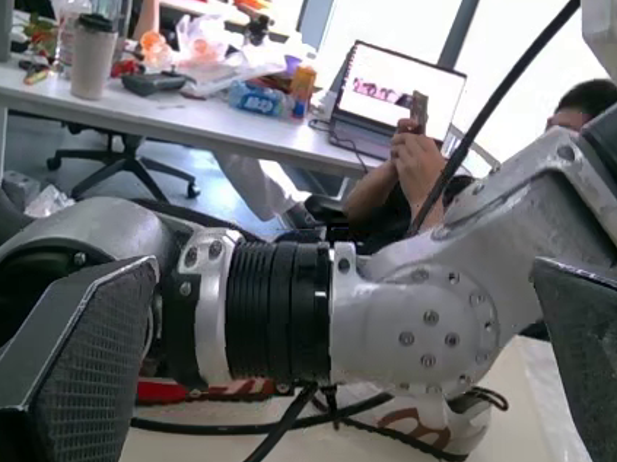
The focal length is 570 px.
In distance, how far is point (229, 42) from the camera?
1504mm

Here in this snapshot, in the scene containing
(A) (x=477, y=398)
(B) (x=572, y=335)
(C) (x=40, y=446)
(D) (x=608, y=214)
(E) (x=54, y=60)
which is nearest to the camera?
(C) (x=40, y=446)

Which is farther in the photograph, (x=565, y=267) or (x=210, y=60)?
(x=210, y=60)

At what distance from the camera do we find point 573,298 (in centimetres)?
9.0

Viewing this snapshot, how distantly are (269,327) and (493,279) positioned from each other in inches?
3.39

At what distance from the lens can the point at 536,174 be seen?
0.683 feet

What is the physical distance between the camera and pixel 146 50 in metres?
1.454

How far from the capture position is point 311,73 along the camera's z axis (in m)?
1.468

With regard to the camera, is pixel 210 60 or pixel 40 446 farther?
pixel 210 60

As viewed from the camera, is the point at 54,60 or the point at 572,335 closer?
the point at 572,335

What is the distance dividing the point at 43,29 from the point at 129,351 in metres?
1.447

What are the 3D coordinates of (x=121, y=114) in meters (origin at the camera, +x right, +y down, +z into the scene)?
(-0.374, -0.232, 1.142)

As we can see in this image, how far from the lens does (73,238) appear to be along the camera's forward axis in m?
0.221

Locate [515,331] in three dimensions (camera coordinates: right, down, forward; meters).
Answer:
(0.079, 0.038, 0.217)

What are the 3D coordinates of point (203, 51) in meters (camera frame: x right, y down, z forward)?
(-0.272, -0.461, 1.483)

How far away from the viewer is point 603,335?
0.264 ft

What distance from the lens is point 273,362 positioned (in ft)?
0.721

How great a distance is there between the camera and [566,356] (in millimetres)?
93

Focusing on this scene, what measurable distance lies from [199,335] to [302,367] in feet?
0.137

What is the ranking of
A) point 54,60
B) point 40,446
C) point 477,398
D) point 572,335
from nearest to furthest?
1. point 40,446
2. point 572,335
3. point 477,398
4. point 54,60

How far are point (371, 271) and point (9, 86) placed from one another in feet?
3.486

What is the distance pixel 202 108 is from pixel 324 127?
0.329m

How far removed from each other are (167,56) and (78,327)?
148.6 cm
